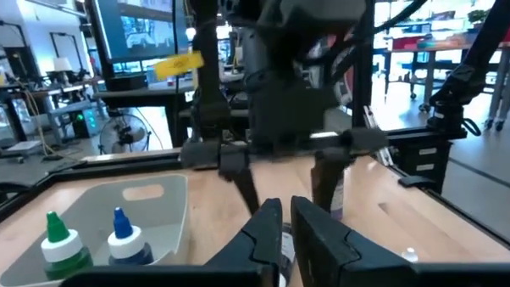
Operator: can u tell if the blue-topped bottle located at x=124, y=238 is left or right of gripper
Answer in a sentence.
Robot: Relative to my fingers, the blue-topped bottle located at x=124, y=238 is on my left.
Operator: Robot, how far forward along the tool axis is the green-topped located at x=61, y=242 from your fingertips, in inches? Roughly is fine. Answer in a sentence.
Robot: The gripper's remaining advance to be level with the green-topped located at x=61, y=242 is 4 inches.
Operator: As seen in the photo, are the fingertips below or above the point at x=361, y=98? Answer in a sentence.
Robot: The fingertips appear below the point at x=361, y=98 in the photo.
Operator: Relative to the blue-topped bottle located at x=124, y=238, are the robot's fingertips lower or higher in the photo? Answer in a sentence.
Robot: In the photo, the robot's fingertips appear higher than the blue-topped bottle located at x=124, y=238.
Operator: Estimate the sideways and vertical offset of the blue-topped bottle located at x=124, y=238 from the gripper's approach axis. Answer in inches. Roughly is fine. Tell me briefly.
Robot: Go 5 inches left and 3 inches down.
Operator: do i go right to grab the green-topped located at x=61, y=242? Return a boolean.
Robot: False
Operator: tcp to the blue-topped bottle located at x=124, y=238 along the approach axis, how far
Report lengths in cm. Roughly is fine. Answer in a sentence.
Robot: For the fingertips to be even with the blue-topped bottle located at x=124, y=238, the arm must advance 9 centimetres.
